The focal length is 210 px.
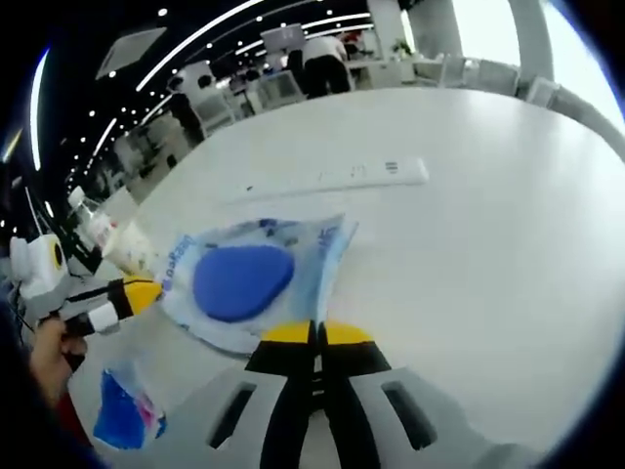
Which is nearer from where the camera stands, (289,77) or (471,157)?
(471,157)

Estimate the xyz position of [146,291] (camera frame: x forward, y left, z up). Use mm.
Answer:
(151, 171, -61)

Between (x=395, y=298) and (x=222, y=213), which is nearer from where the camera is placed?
(x=395, y=298)

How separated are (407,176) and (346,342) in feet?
0.63

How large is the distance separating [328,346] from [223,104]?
2.88 m

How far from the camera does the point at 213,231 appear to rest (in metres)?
0.22

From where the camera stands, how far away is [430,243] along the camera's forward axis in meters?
0.15

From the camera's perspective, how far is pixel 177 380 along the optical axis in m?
0.12

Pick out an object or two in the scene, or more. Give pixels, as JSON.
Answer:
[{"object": "small blue wrapper", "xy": [122, 410]}]

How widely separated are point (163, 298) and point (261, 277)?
126 mm

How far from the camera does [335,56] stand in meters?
1.35

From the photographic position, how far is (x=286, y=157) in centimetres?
32.9

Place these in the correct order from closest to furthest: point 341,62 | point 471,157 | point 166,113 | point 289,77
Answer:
point 471,157 < point 341,62 < point 289,77 < point 166,113

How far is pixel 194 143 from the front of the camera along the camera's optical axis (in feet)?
9.07

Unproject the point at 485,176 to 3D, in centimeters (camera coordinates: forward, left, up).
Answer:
(17.9, -20.0, 6.5)

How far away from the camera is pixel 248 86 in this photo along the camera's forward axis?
2.57m

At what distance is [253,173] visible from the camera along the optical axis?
32.5cm

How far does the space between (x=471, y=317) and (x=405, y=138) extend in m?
0.27
